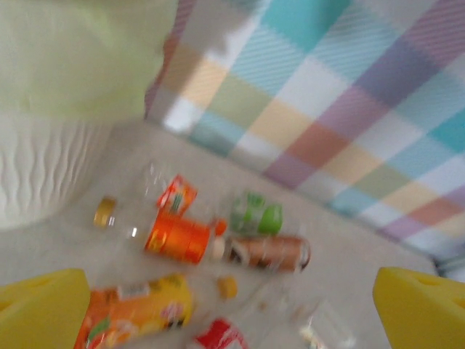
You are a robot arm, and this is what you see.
Going from the bottom of the image toward the top, which do you get to later: the small yellow cap at (x=107, y=205) or the orange juice bottle at (x=123, y=313)? -> the small yellow cap
In standard image coordinates, is the x value of the small yellow cap at (x=107, y=205) less than half the image width? -> yes
